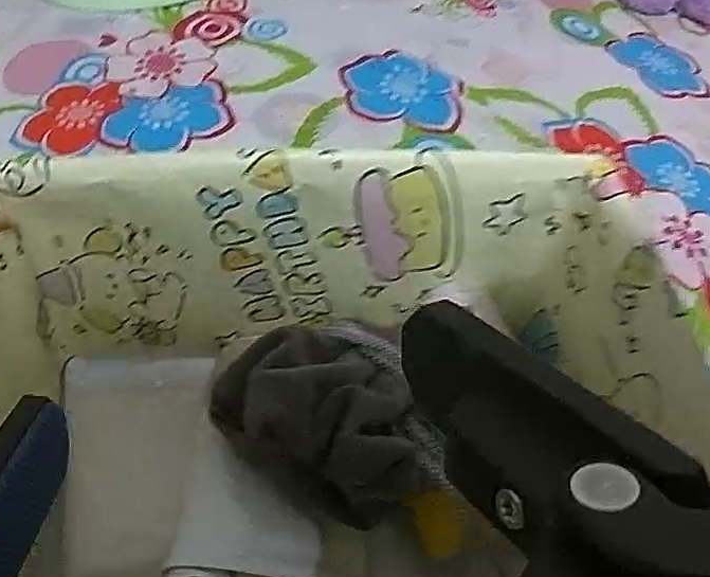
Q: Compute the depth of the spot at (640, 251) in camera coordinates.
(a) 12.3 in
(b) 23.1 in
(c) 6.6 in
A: c
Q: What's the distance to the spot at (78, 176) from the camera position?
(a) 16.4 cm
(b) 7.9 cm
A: a
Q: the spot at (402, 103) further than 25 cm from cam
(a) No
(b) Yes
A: b
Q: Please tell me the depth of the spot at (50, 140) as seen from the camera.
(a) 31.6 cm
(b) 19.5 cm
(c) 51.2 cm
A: a
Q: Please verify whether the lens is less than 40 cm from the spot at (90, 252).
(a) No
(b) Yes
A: b
